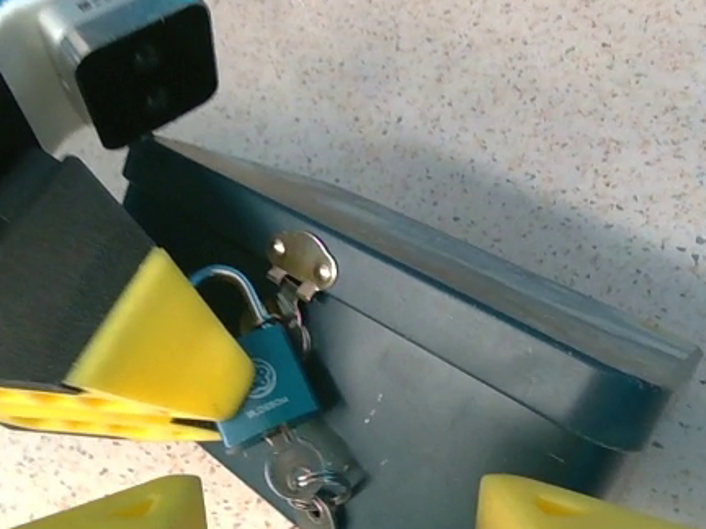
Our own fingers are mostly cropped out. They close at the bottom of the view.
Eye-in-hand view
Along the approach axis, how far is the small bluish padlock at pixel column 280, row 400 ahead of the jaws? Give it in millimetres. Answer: 53 mm ahead.
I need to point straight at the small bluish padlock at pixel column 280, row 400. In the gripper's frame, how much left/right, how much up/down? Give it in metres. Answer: To center the small bluish padlock at pixel column 280, row 400 on the tool axis, the gripper moves 0.014 m left and 0.022 m down.
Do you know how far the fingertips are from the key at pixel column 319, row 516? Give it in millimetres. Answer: The fingertips are 65 mm from the key at pixel column 319, row 516.
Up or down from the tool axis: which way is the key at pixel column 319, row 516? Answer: For pointing at the key at pixel column 319, row 516, the required vertical shift in the gripper's frame is down.
